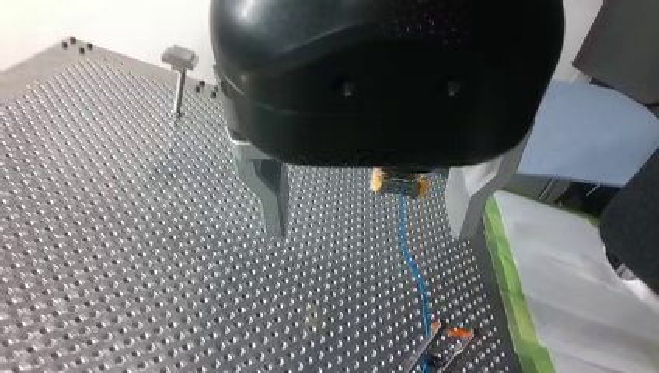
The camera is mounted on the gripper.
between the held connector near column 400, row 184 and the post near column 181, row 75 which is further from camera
The post
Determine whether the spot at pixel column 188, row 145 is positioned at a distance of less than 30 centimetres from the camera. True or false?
False
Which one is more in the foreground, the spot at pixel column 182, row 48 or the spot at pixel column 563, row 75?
The spot at pixel column 182, row 48
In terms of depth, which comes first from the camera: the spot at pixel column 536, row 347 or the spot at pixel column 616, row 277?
The spot at pixel column 536, row 347
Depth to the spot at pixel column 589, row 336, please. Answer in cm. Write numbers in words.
Sixty-eight centimetres
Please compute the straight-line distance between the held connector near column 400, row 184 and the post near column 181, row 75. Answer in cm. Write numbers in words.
Forty centimetres
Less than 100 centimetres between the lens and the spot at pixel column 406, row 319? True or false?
True
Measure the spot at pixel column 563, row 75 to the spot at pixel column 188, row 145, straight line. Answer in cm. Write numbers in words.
One hundred twenty-five centimetres
